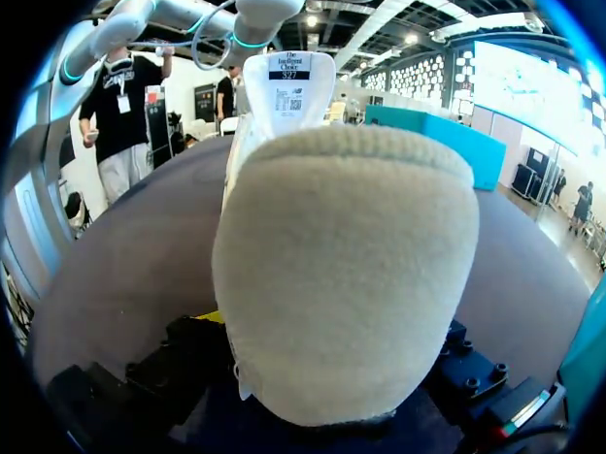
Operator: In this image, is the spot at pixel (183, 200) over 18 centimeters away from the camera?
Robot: Yes
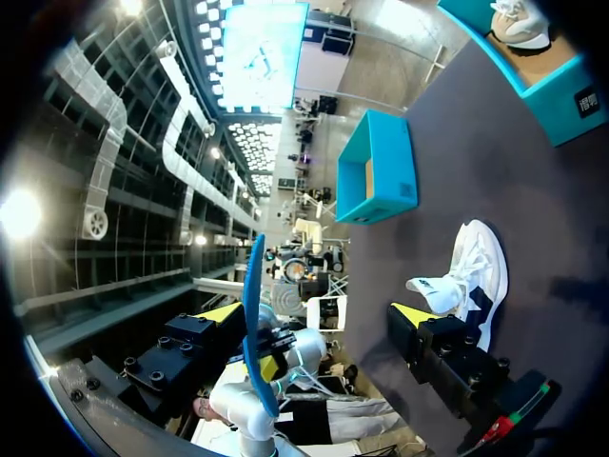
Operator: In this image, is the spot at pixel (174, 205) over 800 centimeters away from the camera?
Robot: No
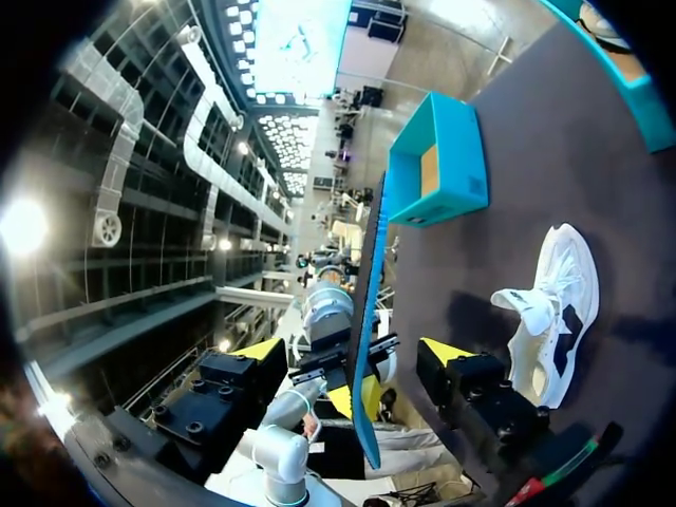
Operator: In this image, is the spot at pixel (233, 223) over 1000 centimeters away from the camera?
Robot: No
